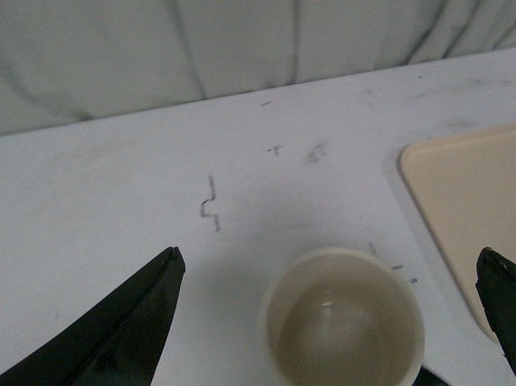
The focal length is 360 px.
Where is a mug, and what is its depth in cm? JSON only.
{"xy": [343, 318], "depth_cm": 29.1}
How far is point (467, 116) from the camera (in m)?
0.43
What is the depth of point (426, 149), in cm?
39.8
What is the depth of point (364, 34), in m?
0.43
